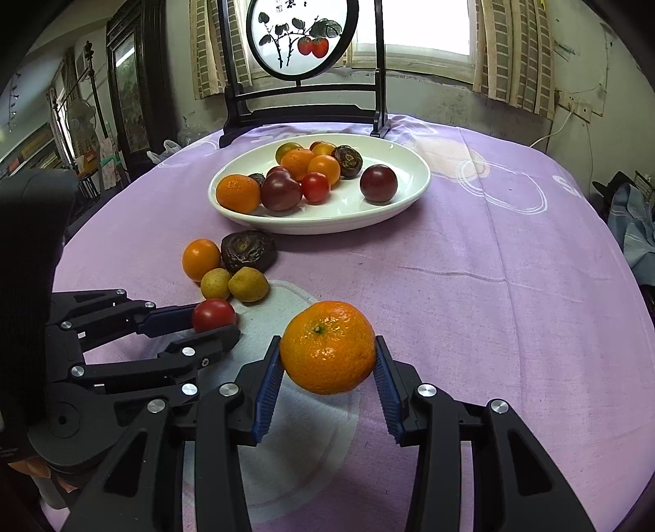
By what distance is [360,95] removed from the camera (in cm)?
86.8

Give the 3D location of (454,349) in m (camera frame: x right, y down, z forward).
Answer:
(0.081, 0.046, 0.144)

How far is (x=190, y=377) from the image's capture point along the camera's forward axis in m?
0.10

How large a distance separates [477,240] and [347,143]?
244 millimetres

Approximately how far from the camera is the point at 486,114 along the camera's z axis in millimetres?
714

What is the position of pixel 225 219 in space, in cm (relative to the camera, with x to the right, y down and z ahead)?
(-11.4, -6.6, 25.7)

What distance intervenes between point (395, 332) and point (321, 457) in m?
0.09

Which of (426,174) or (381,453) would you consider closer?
(381,453)

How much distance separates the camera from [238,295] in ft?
0.56

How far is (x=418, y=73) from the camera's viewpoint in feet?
2.33

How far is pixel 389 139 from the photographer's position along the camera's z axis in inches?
15.85

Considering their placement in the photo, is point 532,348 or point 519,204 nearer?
point 532,348

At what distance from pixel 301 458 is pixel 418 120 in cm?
62.6

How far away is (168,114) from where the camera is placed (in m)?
1.08

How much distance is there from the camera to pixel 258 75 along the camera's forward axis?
34.84 inches

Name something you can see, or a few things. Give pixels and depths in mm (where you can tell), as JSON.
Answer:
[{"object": "mandarin", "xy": [327, 347], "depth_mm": 95}, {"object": "round painted screen", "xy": [303, 37]}, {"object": "purple cloth", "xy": [491, 286], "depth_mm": 174}]

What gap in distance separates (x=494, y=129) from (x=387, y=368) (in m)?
1.14

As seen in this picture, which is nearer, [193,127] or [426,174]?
[426,174]
